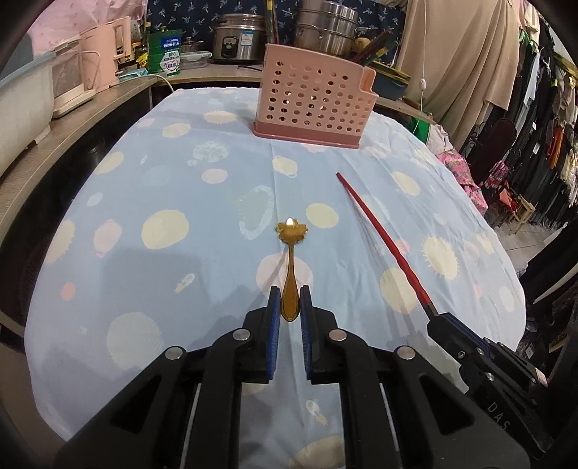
Can you tell me which is farther away, the point at (227, 331) or the point at (244, 272)? The point at (244, 272)
Give me the range from the camera to the point at (190, 217). 0.194 m
For this image, is the camera closer to the point at (471, 190) or not, when compared with the point at (323, 237)? No
I'm wondering how far the point at (323, 237) is from the point at (244, 272). 0.083 m
Estimate how far from the lens the point at (335, 108) is. 0.296 m
depth from camera for the point at (110, 209) 0.179 m
